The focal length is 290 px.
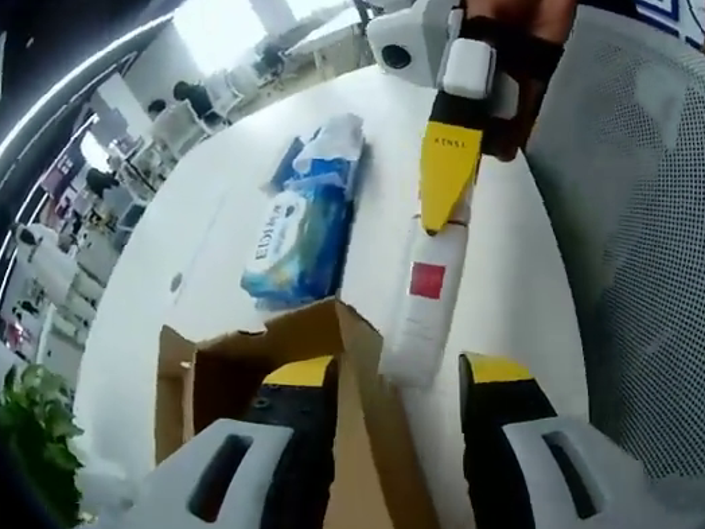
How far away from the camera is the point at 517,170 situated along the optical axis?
0.29 metres

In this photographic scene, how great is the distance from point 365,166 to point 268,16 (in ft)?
16.79

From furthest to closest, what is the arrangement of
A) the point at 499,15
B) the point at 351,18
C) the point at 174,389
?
the point at 351,18 → the point at 174,389 → the point at 499,15

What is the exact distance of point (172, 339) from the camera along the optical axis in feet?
0.76

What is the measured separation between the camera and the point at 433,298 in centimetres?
12.2

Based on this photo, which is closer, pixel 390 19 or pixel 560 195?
pixel 390 19

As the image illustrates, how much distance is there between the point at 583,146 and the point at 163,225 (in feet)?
2.98

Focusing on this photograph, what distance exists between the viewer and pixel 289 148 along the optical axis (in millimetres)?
420

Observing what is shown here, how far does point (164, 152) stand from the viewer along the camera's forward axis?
260.4 centimetres

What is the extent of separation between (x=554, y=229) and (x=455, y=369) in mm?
182

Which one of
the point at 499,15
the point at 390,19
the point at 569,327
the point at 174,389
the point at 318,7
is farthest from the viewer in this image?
the point at 318,7

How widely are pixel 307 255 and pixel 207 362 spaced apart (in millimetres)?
147

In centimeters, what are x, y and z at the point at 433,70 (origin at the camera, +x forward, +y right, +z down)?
(15.9, 5.3, -13.4)

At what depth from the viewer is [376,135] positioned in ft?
1.49

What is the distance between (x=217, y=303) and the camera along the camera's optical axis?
0.39 m

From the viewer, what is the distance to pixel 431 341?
0.12 metres

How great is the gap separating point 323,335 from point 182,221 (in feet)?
1.91

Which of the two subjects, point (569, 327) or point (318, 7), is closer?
point (569, 327)

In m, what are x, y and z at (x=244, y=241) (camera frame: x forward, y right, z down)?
(0.439, -0.176, -0.033)

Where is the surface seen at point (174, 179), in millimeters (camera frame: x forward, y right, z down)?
(900, -693, -295)

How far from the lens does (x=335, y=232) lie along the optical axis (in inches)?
12.93

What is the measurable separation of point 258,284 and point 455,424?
235 mm
